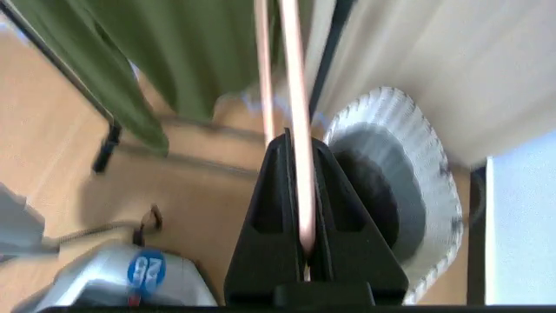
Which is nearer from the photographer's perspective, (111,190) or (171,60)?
(171,60)

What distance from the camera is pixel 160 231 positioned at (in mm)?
1016

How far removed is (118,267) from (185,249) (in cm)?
34.0

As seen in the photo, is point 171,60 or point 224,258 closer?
point 171,60

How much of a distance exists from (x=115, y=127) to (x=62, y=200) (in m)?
0.33

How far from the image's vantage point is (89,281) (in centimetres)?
66.0

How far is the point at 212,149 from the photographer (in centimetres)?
110.7

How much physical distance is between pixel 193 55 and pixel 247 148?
57.3cm

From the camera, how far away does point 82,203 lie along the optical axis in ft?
3.37

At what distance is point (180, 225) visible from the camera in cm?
102.6

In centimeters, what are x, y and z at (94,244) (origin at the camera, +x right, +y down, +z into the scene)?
(-64.3, 31.5, 98.9)

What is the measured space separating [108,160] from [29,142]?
0.32 m

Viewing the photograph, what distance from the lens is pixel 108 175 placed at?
1.06 meters

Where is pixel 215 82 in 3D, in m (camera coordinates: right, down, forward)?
(-0.151, -0.183, 0.701)

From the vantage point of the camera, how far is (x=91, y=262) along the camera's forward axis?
2.240 ft

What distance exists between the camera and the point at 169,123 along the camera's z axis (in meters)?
1.13

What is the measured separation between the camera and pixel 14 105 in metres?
1.11

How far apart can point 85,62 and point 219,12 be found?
0.837ft

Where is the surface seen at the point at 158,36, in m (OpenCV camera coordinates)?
(-0.205, -0.208, 0.491)

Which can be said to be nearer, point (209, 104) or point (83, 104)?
point (209, 104)

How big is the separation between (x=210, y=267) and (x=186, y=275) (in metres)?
0.29
